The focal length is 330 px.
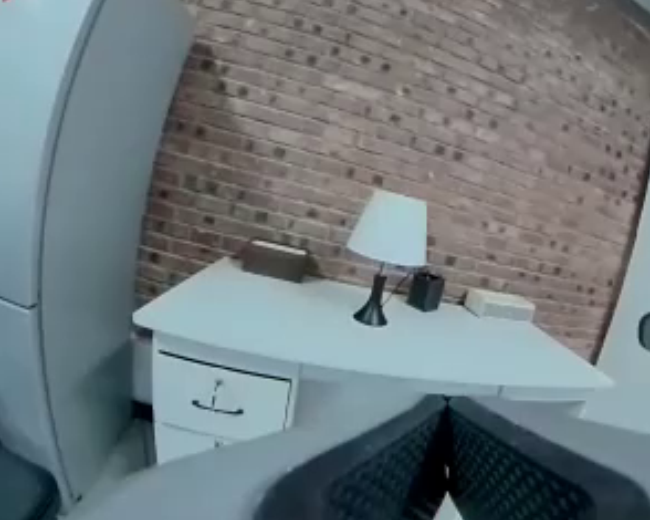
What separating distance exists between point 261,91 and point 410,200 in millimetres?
708

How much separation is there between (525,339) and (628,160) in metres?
1.131

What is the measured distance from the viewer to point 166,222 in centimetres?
124.3

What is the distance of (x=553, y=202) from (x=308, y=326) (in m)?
1.154

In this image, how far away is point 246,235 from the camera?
125.0 centimetres

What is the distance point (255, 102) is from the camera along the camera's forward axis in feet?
3.781

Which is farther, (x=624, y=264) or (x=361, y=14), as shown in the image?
(x=624, y=264)

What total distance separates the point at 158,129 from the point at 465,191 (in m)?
1.120

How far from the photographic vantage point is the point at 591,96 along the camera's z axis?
107.7 centimetres

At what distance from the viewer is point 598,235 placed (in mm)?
1218

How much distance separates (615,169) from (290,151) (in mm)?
1493

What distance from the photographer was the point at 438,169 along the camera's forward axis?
118.2 cm

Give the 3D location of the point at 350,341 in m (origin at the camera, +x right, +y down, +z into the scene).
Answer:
(0.055, 0.194, 0.796)

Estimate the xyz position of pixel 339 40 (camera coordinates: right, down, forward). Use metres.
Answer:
(0.008, -0.791, 1.095)

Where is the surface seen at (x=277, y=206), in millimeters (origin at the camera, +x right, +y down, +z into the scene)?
(-173, -187, 1228)

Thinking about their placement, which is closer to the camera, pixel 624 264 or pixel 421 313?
pixel 421 313

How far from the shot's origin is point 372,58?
3.618ft

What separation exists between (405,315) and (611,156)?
4.174 ft

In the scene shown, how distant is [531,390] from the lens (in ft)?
2.383

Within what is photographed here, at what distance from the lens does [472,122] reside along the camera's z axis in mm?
1138
